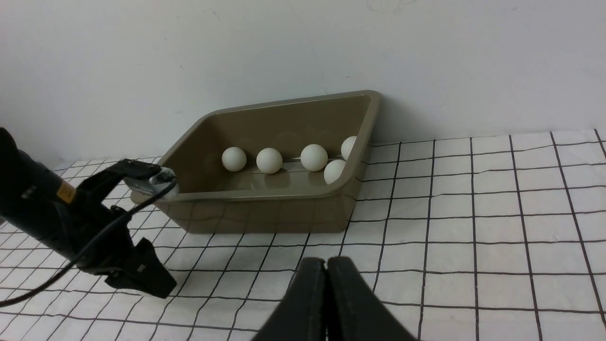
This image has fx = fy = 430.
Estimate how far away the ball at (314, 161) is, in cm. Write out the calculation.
Physical span ~ 3.9 cm
Endpoints: (314, 144), (314, 171)
Apparent span = 171 - 144 = 27 px
Distance from the camera = focal length * physical span / apparent span = 430 * 3.9 / 27 = 62.1 cm
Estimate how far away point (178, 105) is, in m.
0.734
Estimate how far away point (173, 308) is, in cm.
49.9
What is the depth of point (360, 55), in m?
0.574
